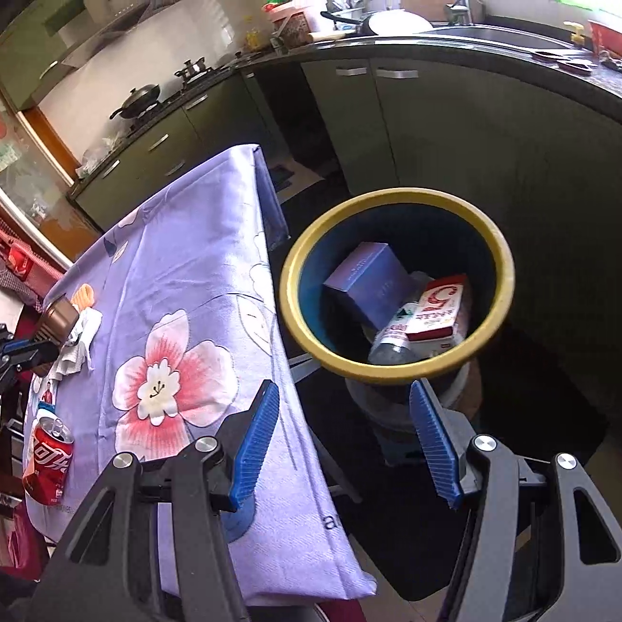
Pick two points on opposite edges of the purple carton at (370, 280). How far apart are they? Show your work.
Real span ≈ 8.8 cm
Edges: (347, 257), (398, 308)
Apparent span = √((398 - 347)² + (308 - 257)²) = 72 px
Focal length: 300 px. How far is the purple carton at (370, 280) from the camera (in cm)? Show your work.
Distance = focal length · real span / apparent span = 300 · 8.8 / 72 = 36.7 cm
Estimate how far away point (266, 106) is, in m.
1.319
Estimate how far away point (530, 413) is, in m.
0.686
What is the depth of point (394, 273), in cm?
34.7
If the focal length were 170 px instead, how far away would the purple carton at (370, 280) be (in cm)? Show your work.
Distance = focal length · real span / apparent span = 170 · 8.8 / 72 = 20.8 cm
